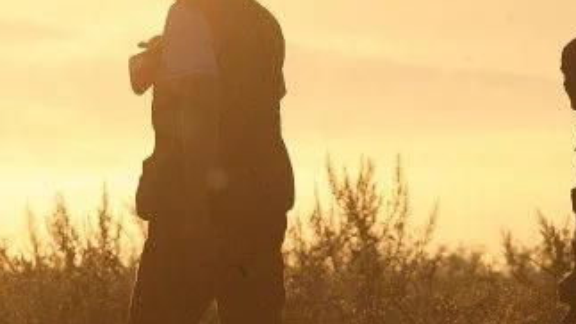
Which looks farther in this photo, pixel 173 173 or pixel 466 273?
pixel 466 273

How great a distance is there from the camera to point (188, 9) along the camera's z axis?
11.9 meters

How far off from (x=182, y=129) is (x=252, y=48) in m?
0.69

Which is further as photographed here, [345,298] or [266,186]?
[345,298]

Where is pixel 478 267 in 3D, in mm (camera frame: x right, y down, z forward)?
(2599, 1445, 41244)

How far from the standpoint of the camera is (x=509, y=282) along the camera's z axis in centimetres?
3119

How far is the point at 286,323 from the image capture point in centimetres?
2081

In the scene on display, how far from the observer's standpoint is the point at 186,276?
11.9 meters

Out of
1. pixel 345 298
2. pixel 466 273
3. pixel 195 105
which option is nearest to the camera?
pixel 195 105

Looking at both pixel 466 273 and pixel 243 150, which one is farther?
pixel 466 273

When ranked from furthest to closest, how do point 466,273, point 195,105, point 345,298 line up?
point 466,273, point 345,298, point 195,105

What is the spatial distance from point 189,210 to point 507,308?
1217 centimetres

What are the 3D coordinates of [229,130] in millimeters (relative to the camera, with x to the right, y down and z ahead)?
(-234, -124, 12036)

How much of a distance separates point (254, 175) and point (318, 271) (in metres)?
10.5

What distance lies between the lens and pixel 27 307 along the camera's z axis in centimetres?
2041

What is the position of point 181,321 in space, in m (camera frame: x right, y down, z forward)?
(-0.42, 0.63, 11.94)

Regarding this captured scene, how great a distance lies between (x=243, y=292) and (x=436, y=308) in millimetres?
11329

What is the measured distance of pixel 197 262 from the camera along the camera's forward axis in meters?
11.8

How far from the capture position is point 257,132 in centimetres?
1213

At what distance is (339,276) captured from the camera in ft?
75.6

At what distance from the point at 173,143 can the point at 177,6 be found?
0.54 m

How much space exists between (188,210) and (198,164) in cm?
23

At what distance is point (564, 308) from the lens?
78.1 ft
